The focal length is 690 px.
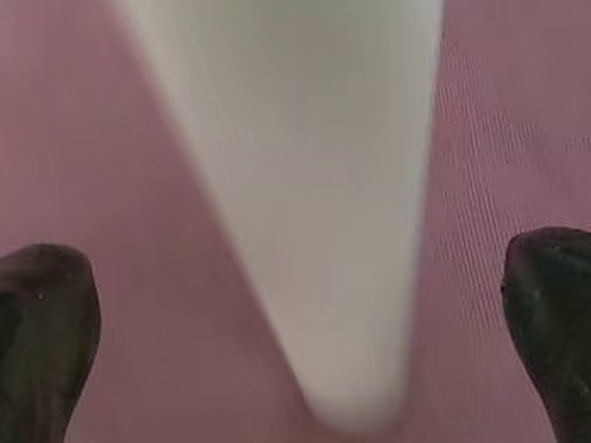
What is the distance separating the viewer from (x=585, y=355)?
0.272 ft

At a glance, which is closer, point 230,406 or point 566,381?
point 566,381

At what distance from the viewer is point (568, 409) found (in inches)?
3.40

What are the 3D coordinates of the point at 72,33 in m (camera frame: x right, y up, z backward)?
(-0.096, 0.081, -0.290)

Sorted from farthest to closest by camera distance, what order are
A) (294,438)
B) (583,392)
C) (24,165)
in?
(24,165)
(294,438)
(583,392)

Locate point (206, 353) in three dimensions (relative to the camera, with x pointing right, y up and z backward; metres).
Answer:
(-0.026, -0.039, -0.204)

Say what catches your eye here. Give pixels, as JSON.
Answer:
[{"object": "leg", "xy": [289, 53]}]

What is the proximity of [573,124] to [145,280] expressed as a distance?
143 mm

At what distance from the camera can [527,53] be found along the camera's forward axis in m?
0.24

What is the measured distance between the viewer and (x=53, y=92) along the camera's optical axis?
277mm

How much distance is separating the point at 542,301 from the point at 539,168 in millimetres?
132

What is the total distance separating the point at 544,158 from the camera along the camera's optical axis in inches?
8.50

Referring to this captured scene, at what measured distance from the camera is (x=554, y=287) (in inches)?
3.52

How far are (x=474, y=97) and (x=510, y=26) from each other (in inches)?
1.34

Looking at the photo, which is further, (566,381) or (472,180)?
(472,180)

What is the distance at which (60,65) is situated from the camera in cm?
28.3

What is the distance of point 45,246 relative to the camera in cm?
9.4
